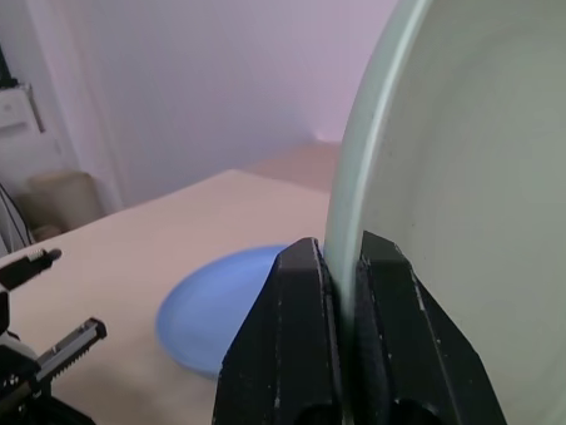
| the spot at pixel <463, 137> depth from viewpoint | 4.9 in |
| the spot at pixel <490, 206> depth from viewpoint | 5.3 in |
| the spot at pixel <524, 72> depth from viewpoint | 5.3 in |
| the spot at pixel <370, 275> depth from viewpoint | 2.9 in |
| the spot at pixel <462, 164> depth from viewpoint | 4.9 in |
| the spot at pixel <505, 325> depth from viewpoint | 5.8 in |
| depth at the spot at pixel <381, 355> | 2.5 in |
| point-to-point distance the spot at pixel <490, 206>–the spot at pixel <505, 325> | 1.5 in |
